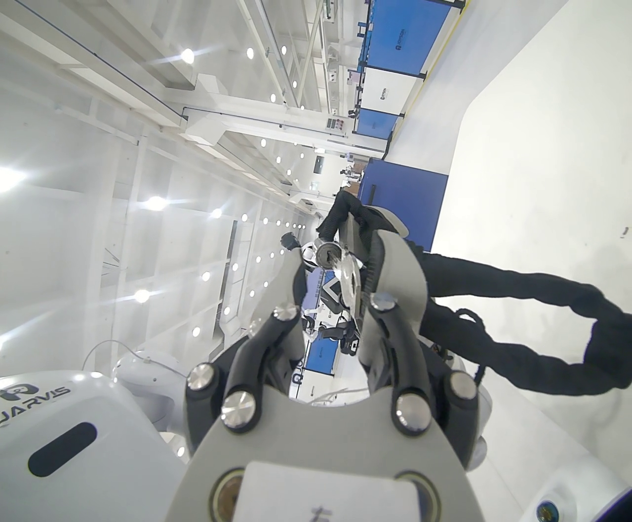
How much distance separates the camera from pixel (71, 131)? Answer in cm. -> 224 centimetres
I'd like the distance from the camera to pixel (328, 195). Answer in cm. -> 551 centimetres
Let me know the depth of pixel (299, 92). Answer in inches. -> 221 inches
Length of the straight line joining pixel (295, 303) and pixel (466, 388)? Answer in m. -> 0.06 metres
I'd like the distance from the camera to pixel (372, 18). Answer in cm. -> 302 centimetres
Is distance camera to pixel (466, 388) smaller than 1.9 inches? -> No
